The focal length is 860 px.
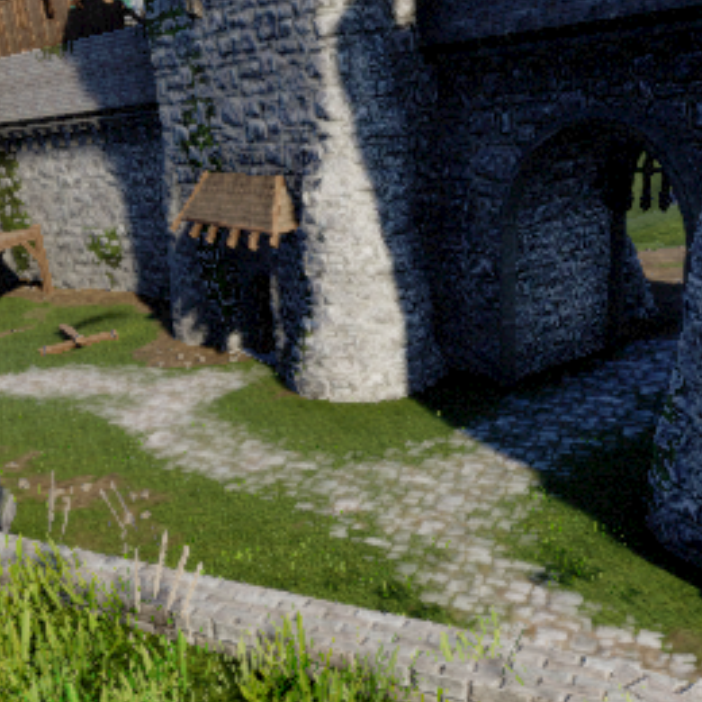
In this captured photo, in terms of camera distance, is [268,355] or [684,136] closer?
[684,136]

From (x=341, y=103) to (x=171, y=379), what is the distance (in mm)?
9845

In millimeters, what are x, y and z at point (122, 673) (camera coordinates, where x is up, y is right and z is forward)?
(-2027, -1431, 5051)

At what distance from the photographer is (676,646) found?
1322 cm

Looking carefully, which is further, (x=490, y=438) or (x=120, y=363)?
(x=120, y=363)

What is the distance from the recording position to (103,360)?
29.5 m

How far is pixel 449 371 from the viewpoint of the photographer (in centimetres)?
2556

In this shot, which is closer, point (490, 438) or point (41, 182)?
point (490, 438)

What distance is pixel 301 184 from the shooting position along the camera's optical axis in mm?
23738

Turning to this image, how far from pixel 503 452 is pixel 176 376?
11.5m

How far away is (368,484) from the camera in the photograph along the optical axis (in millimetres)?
18937

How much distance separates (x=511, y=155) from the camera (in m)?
22.4

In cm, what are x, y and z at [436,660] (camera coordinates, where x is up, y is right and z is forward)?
(-200, 52, 550)

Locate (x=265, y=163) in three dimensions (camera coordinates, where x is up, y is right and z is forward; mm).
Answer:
(5089, -2567, 24946)

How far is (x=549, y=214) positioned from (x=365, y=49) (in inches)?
243

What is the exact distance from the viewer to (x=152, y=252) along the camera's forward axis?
35.5 metres

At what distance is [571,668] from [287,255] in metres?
20.6

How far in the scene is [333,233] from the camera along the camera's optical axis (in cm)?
2281

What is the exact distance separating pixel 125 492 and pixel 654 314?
17825 mm

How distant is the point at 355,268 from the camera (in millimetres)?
22945

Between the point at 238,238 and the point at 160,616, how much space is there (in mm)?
22514

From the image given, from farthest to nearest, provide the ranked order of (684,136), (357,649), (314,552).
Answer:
(684,136) → (314,552) → (357,649)

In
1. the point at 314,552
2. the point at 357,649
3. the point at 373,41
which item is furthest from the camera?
the point at 373,41
